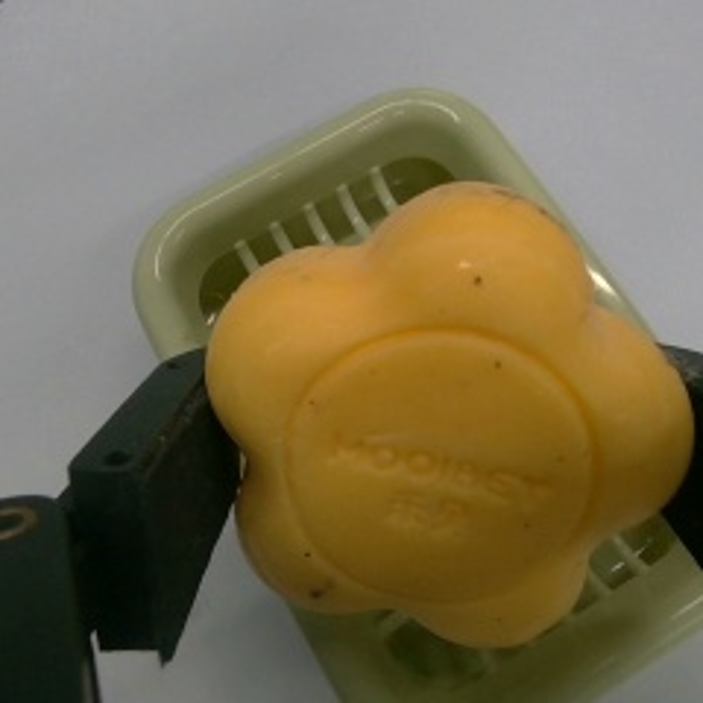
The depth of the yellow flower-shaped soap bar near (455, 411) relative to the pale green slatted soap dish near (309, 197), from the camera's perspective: closer.
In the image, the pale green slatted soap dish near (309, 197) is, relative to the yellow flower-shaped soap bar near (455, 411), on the left.
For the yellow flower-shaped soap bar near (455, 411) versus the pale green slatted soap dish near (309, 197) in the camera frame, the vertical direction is down.
